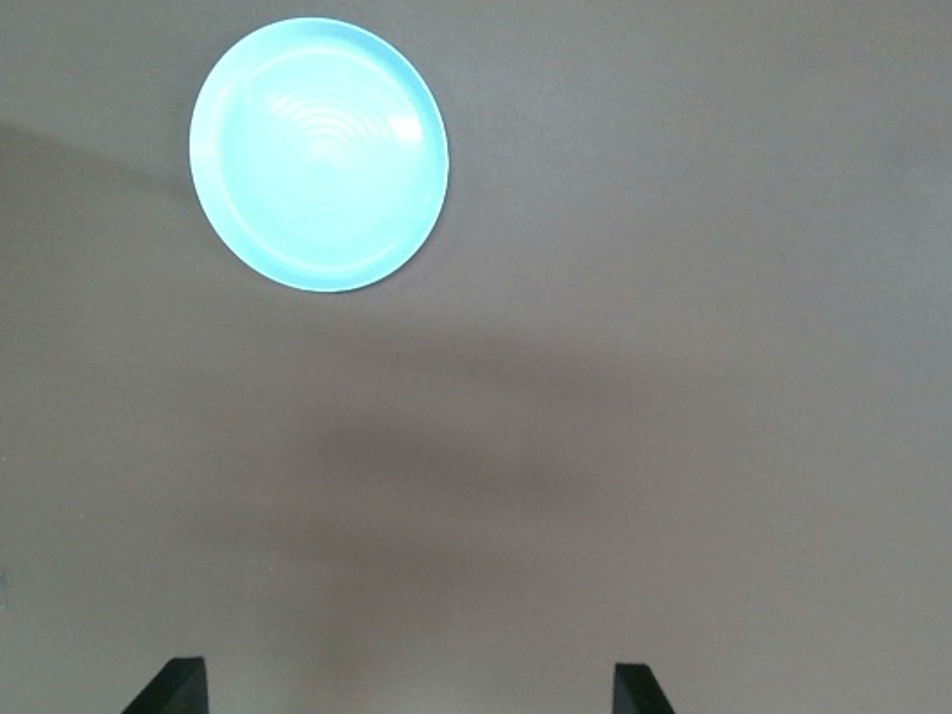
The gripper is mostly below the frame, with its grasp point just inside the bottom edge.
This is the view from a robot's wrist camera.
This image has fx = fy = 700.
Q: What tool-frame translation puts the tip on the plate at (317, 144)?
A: 9.3 centimetres left, 22.8 centimetres up and 37.6 centimetres forward
